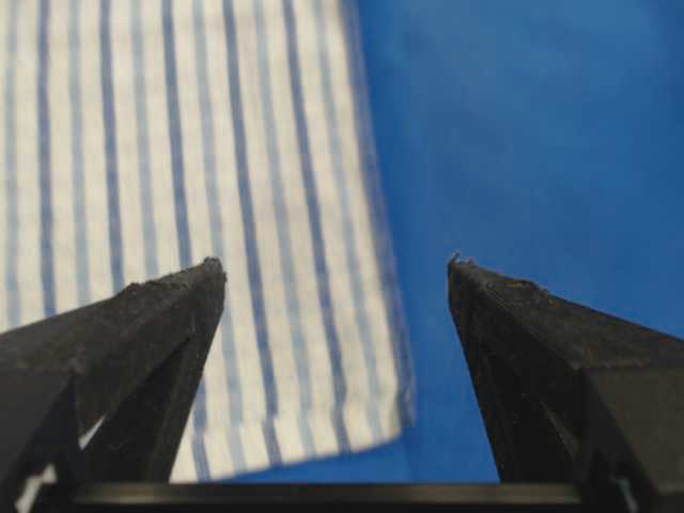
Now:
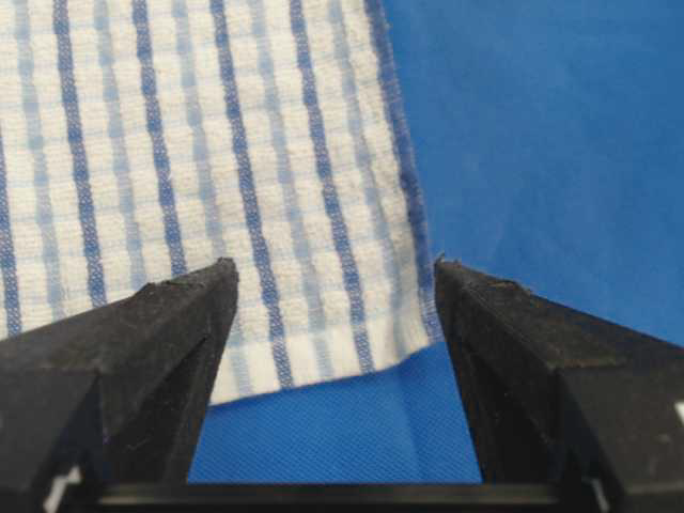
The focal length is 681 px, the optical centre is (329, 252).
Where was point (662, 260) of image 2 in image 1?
hidden
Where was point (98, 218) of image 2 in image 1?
hidden
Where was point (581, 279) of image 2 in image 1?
hidden
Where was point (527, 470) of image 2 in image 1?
on the gripper
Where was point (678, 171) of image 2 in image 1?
[651, 276]
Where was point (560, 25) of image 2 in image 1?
[549, 152]
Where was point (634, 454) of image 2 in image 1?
on the gripper
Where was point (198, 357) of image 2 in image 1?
on the gripper
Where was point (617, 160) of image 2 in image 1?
[599, 265]
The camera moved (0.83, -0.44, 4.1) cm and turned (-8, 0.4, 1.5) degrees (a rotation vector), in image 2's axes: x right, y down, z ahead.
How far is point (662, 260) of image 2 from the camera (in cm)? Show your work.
In image 1: hidden, so can't triangulate
Depth by eye ≈ 22.9 cm
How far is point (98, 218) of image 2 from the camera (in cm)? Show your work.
In image 1: hidden, so can't triangulate
Depth by eye ≈ 21.6 cm
